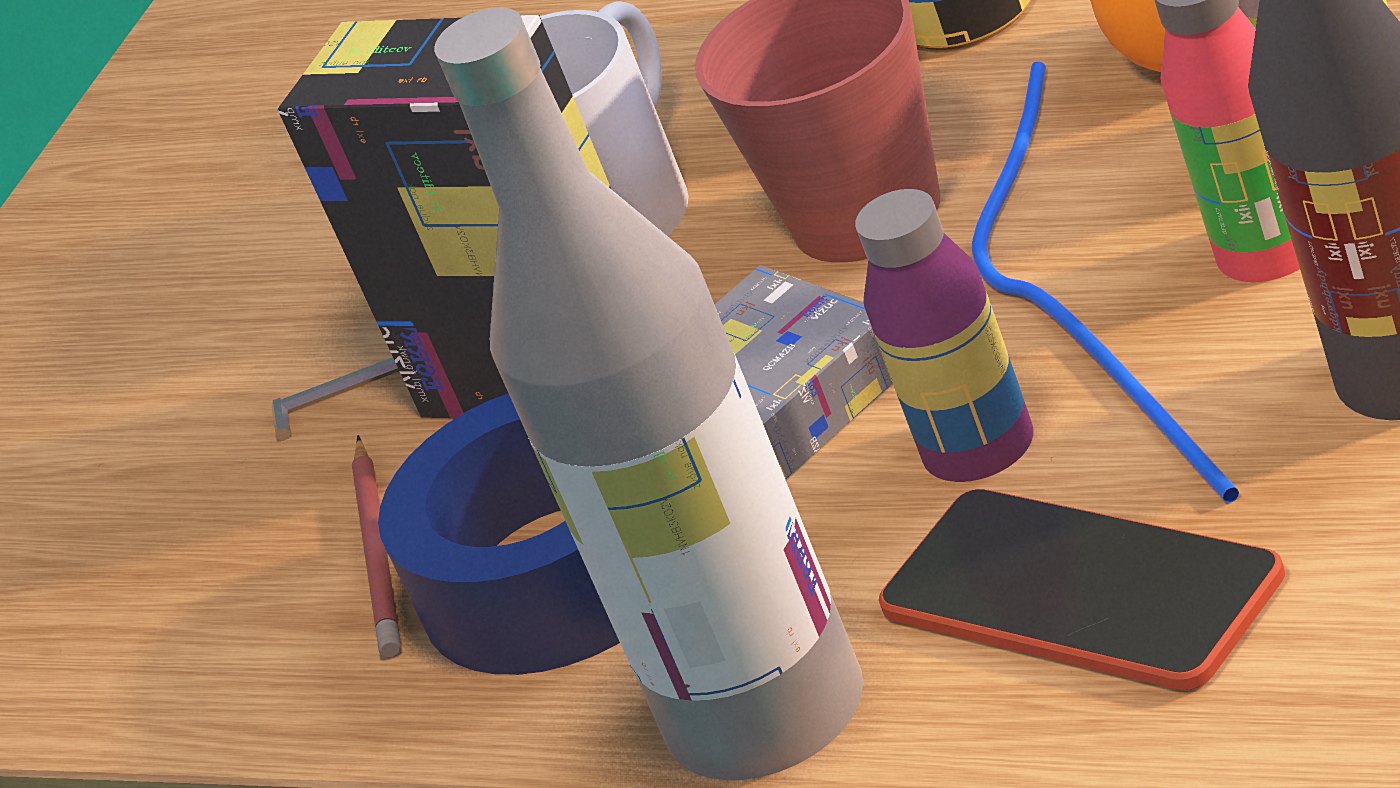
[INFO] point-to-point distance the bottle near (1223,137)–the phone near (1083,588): 0.19 m
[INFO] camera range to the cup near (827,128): 1.60 m
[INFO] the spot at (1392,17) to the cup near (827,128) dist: 0.28 m
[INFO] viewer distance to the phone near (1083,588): 1.43 m
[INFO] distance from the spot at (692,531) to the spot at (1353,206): 0.26 m
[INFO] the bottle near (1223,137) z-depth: 1.51 m
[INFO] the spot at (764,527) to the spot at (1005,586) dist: 0.12 m
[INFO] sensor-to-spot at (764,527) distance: 1.37 m
